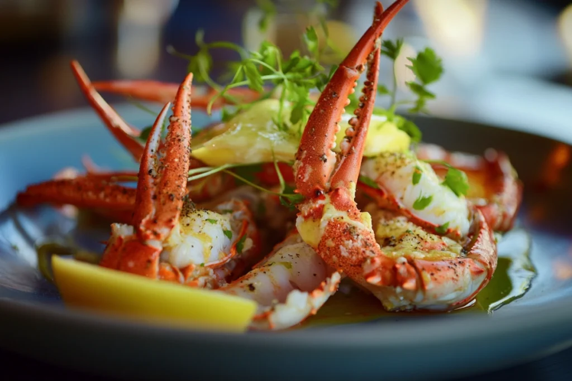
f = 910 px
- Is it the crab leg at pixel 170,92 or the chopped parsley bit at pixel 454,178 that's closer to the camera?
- The chopped parsley bit.
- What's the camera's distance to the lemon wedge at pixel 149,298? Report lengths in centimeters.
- About 26.6 centimeters.
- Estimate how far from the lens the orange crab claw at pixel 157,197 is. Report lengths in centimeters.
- About 30.2 centimeters.
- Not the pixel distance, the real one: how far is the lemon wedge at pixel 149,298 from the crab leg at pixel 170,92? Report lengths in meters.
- About 0.186 meters.
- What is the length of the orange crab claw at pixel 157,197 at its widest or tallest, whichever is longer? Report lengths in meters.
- About 0.068 meters.
